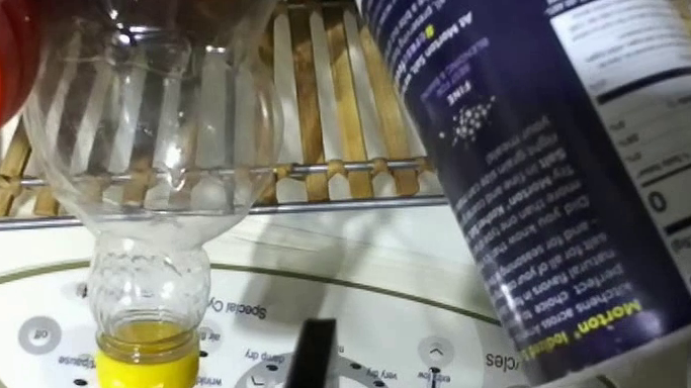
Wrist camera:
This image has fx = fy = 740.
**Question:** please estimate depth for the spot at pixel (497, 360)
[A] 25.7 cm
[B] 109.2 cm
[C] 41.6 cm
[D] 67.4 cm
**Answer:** C

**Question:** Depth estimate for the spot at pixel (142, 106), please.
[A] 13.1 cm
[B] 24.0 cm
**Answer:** B

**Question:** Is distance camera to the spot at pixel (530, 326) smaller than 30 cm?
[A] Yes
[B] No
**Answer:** A

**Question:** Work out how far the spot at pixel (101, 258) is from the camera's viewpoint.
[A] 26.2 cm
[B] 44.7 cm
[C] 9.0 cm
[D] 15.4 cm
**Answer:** A

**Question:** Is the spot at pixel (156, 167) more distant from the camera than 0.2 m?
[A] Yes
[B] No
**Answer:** A

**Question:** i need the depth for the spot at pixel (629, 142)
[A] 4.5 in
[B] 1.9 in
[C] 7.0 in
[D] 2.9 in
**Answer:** C

